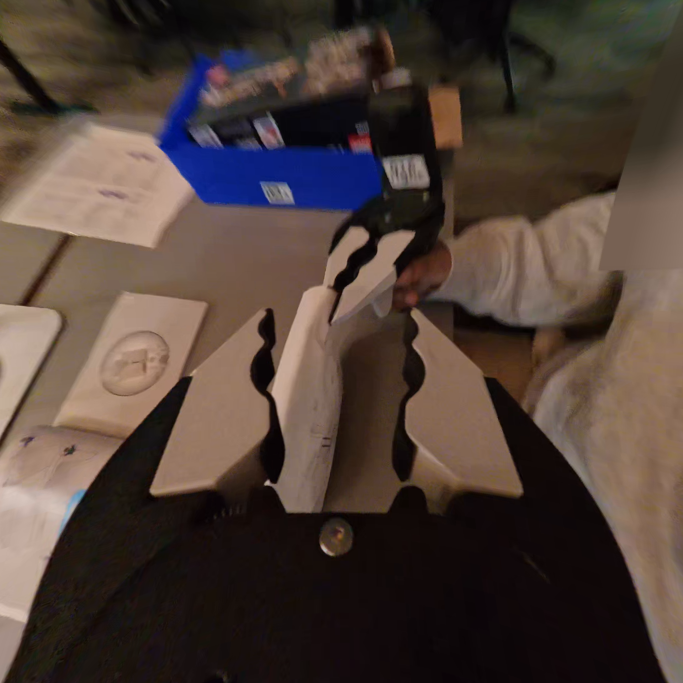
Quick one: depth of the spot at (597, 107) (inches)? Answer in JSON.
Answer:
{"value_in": 61.8}
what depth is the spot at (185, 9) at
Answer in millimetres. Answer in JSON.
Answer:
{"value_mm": 2217}
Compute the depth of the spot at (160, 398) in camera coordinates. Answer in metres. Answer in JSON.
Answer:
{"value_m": 0.339}
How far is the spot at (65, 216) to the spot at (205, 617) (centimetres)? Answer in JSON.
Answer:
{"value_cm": 65.0}
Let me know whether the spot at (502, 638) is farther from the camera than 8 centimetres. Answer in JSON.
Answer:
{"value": false}
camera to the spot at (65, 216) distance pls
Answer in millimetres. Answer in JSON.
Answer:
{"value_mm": 465}
